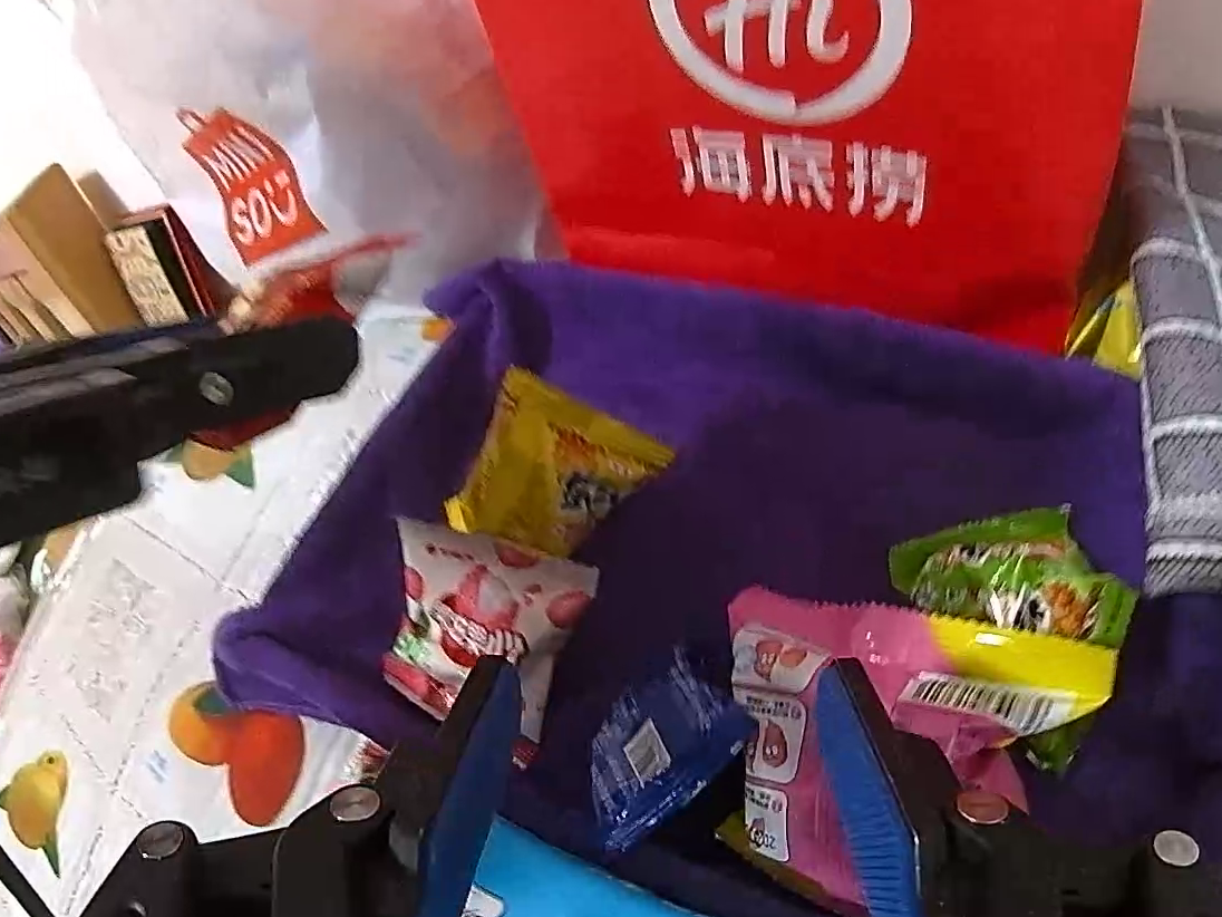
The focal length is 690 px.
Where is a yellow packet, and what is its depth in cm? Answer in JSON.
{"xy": [566, 481], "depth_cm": 22.4}
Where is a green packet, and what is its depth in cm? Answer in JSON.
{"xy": [1012, 587], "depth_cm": 17.5}
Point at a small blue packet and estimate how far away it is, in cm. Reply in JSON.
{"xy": [667, 760], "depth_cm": 16.6}
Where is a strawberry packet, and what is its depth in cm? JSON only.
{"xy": [477, 609], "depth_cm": 21.6}
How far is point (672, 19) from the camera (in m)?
0.187
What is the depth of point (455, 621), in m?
0.218
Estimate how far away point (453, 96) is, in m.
0.263
